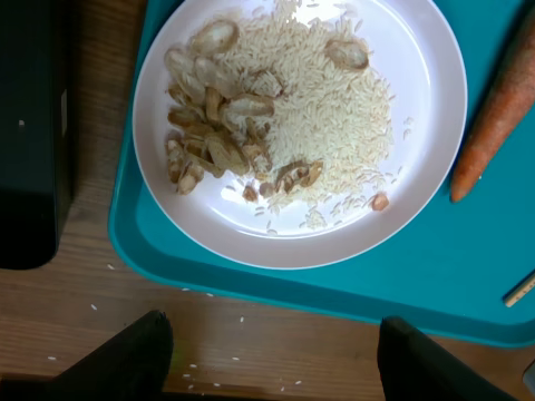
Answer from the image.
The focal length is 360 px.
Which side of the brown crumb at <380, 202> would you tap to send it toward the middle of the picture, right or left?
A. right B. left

A.

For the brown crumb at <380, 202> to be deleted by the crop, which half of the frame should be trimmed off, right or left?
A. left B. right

B.

